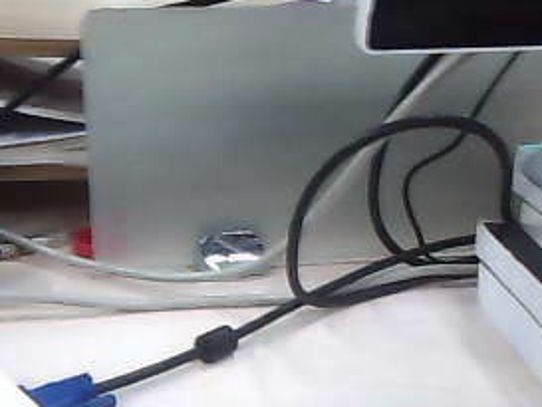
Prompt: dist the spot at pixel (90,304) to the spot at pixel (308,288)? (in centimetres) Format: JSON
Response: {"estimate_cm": 13.0}

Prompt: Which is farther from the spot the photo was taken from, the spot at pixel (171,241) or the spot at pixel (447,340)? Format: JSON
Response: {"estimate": "spot at pixel (171,241)"}

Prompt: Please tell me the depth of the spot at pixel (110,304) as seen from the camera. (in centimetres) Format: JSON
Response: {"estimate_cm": 50.9}

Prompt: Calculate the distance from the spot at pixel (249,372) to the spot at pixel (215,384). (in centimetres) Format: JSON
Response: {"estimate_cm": 2.0}

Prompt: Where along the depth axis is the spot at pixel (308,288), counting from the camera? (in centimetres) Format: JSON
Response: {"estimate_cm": 54.1}

